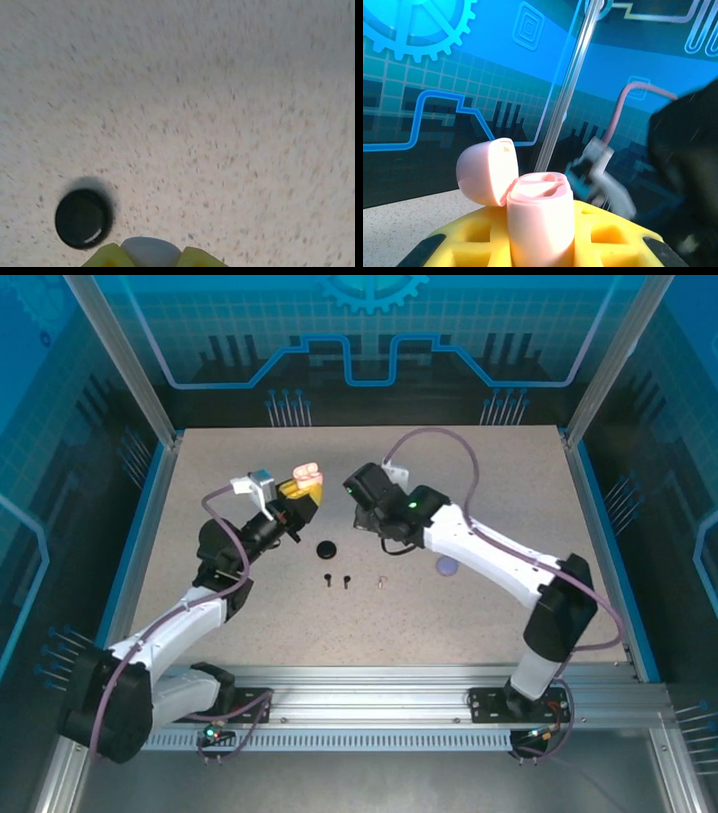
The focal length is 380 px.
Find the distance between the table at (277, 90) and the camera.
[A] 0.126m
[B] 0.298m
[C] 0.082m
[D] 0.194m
B

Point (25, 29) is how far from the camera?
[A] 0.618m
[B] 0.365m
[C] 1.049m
B

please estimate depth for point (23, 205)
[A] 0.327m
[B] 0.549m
A

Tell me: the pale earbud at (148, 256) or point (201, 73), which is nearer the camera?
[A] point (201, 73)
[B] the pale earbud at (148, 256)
B

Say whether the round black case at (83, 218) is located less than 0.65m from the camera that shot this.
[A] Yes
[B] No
A

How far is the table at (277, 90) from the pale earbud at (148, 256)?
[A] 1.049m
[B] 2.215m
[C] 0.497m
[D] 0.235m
D

